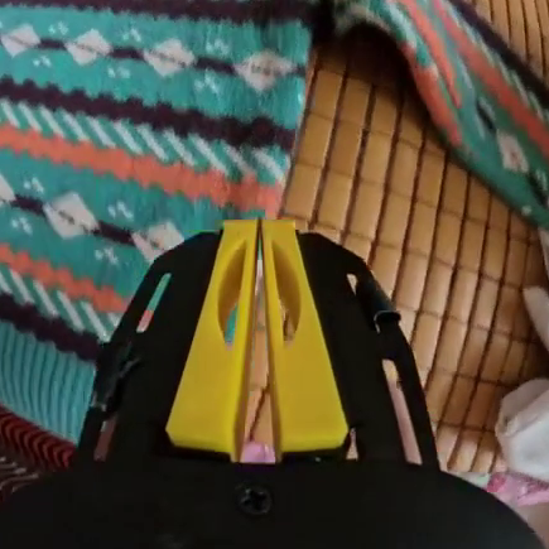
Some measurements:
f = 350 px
Comparing how far the point at 470,318 and the point at 115,208 are from the camera, the nearer is the point at 115,208.
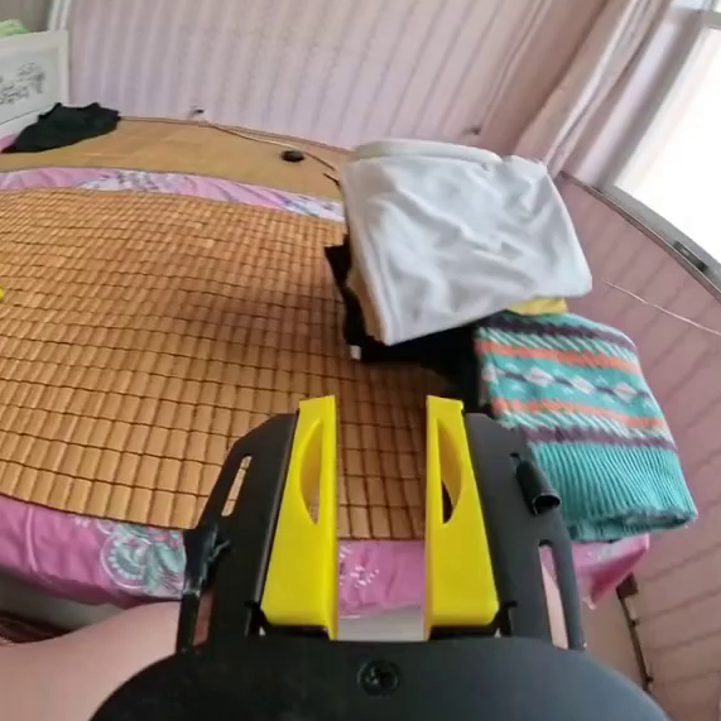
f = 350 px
Comparing how far the point at 282,273 and the point at 512,134 are from the camera, the nearer is the point at 282,273.
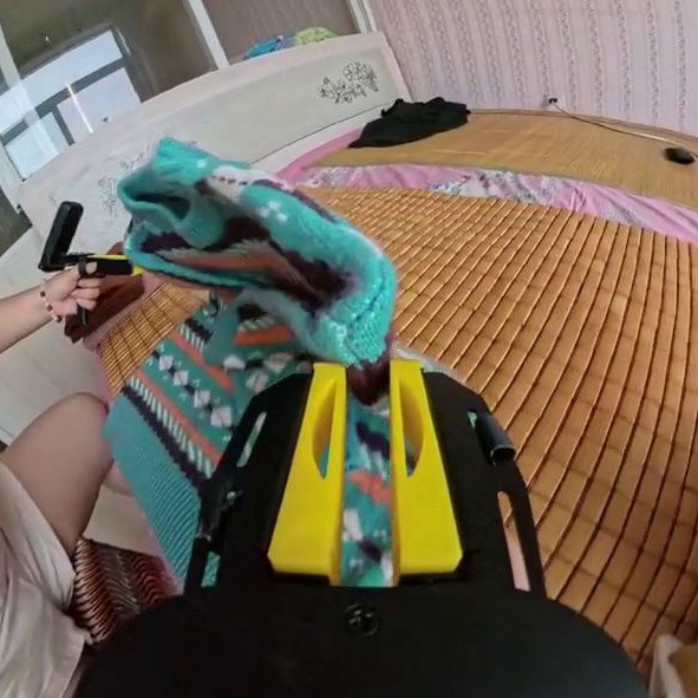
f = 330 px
Comparing how far the point at 504,278 and the point at 613,363 are from the camera, the nearer is the point at 613,363.
